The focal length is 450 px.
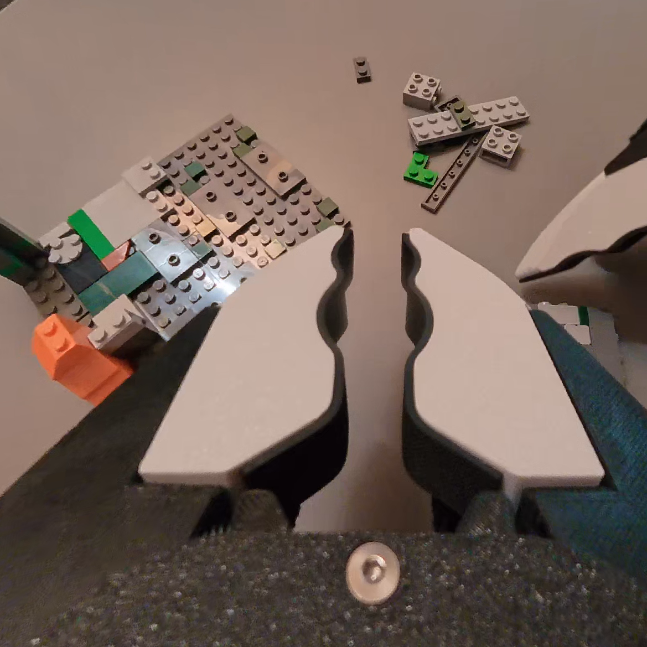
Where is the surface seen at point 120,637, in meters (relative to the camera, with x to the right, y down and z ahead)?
(-0.019, 0.030, 0.052)

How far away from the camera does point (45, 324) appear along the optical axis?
0.573 ft

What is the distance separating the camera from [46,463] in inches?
2.84

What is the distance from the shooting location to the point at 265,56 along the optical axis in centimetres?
25.2

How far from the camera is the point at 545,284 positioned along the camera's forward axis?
18.9 cm

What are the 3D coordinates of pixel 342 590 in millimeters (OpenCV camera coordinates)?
(3, 28, 52)

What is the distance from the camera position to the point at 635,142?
127mm

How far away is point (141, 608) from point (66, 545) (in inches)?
0.64

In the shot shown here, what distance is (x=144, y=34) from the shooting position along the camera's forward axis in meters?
0.27

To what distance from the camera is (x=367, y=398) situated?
0.618 feet

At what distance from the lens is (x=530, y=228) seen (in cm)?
19.8

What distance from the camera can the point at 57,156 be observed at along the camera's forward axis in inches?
9.79

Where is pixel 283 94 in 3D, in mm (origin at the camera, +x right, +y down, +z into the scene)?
(-21, -133, 242)

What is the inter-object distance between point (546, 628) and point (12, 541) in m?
0.06
